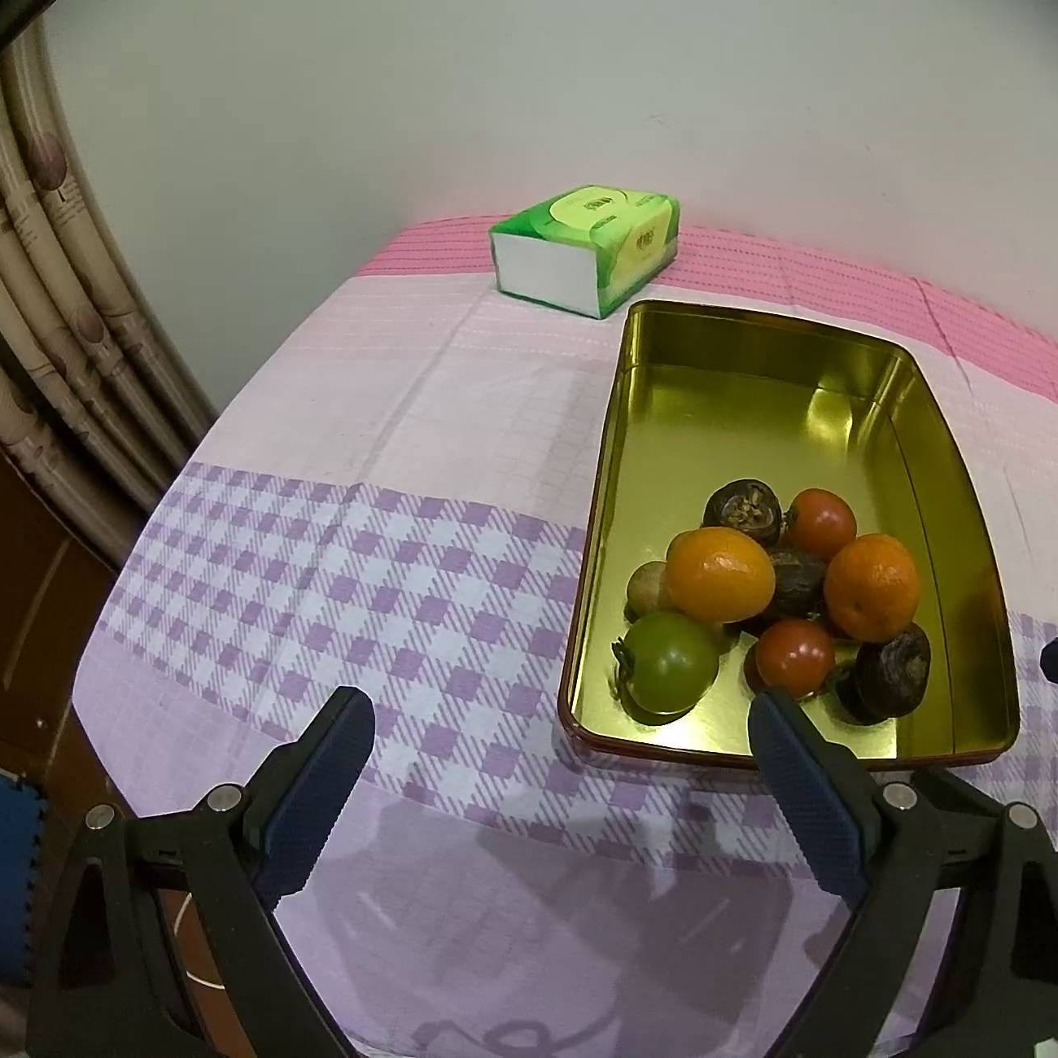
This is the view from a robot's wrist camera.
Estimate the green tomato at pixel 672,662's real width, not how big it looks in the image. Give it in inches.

Roughly 1.4 in

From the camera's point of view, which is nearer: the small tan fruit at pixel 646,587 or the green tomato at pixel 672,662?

The green tomato

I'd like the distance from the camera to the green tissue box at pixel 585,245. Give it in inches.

Roughly 11.2 in

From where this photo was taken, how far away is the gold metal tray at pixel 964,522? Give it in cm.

Roughly 17.8 cm

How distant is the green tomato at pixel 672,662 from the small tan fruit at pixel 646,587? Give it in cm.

Roughly 3.6 cm

